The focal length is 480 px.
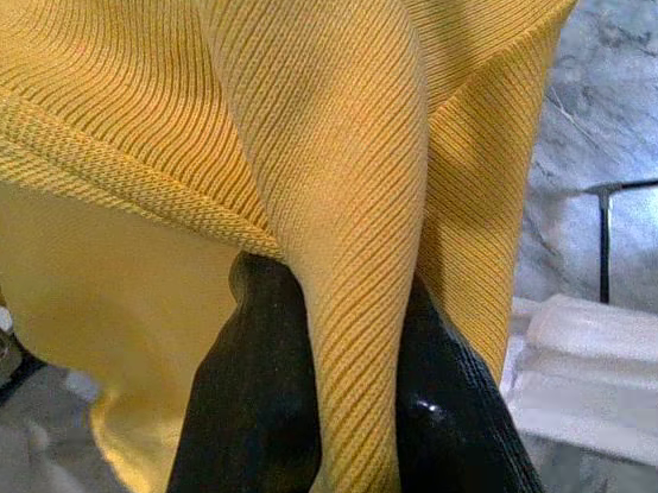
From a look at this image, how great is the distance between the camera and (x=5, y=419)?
636mm

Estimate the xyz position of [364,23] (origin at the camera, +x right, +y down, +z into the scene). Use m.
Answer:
(0.005, -0.030, 0.065)

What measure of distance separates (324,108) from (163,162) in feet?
0.085

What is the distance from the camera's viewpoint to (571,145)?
3.535ft

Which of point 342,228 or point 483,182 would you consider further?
point 483,182

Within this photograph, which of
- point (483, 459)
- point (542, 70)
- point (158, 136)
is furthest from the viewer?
point (542, 70)

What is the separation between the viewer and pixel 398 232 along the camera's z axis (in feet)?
0.200

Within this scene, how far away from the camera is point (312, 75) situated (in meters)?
0.064

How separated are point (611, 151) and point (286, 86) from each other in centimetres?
126.2

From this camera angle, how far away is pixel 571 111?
1085mm

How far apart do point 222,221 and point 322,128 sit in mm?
21

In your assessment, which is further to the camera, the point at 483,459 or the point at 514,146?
the point at 514,146

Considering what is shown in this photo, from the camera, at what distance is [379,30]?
0.065 m

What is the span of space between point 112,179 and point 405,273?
0.146 ft

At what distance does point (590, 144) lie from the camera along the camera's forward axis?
1.102 meters

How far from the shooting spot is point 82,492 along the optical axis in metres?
0.663

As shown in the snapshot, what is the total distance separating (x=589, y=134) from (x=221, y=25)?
1220 mm

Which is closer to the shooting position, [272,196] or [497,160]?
[272,196]

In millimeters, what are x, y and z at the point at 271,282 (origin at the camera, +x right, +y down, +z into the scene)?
(-8, 5, 66)

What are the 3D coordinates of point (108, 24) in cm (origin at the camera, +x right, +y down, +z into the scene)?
(-3.8, -3.8, 8.2)

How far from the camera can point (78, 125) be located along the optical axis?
0.232 feet

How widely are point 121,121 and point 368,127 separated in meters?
0.038

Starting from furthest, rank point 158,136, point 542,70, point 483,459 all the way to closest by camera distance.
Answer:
point 542,70, point 158,136, point 483,459
